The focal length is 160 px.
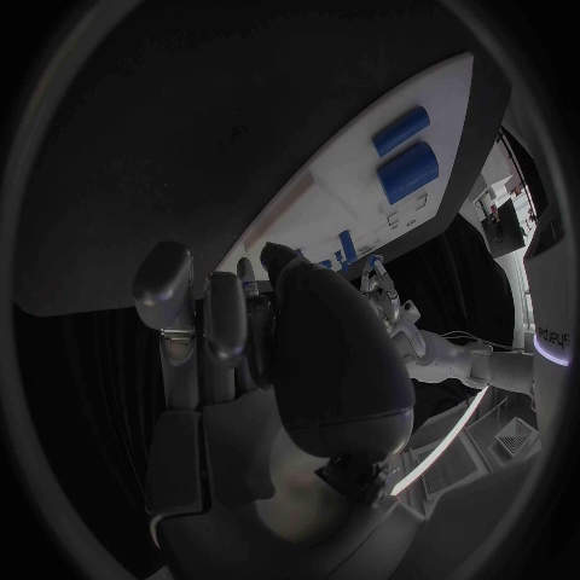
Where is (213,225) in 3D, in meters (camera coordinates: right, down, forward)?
(-0.078, -0.056, 0.161)

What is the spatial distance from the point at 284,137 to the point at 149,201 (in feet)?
0.388

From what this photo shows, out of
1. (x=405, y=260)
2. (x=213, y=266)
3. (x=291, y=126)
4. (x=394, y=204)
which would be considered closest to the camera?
(x=291, y=126)

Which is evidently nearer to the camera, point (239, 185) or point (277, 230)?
point (239, 185)

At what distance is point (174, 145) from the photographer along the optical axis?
76 millimetres

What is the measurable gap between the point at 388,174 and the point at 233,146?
144 millimetres

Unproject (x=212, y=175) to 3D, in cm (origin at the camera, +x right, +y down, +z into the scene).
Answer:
(-5.8, -7.2, 11.0)

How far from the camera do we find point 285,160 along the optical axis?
0.391 ft

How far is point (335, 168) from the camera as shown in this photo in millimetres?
129

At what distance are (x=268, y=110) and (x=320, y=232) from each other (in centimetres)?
14.2

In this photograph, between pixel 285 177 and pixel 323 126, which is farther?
pixel 285 177

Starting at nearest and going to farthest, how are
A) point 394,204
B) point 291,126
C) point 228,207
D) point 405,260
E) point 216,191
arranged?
point 291,126, point 216,191, point 228,207, point 394,204, point 405,260

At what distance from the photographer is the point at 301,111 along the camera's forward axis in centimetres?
8.5

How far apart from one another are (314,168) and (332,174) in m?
0.023

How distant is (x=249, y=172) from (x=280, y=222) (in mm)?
53

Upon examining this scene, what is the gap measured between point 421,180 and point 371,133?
2.67 inches

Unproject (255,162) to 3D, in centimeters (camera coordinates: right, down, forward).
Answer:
(-2.4, -8.1, 11.3)

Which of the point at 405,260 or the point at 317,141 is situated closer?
the point at 317,141

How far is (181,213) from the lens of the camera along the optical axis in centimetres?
12.9

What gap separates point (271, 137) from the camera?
3.85 inches

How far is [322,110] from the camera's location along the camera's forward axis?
3.38 inches

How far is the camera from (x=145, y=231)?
0.410 ft

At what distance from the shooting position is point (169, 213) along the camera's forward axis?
0.400 feet
